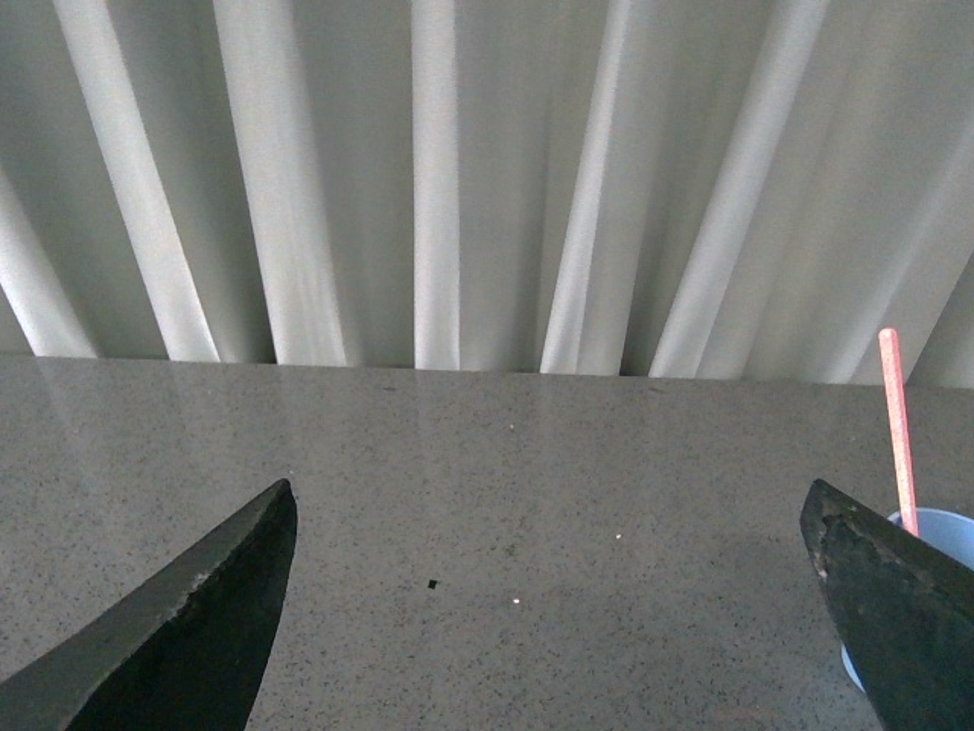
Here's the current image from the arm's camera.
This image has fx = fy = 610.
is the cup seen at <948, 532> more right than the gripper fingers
yes

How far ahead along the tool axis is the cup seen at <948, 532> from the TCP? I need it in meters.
0.171

